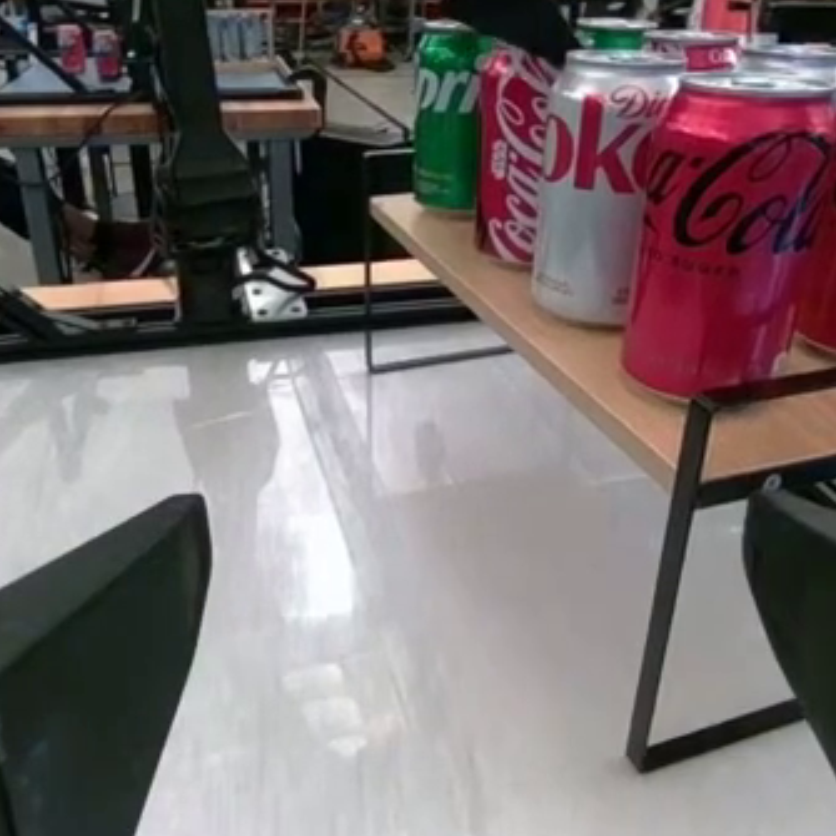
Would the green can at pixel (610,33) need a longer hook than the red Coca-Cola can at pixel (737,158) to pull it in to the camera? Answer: yes
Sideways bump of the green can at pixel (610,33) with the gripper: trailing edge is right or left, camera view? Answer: left
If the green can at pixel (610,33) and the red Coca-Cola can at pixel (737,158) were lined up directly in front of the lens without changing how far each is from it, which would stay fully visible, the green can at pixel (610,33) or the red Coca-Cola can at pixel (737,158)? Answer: the red Coca-Cola can
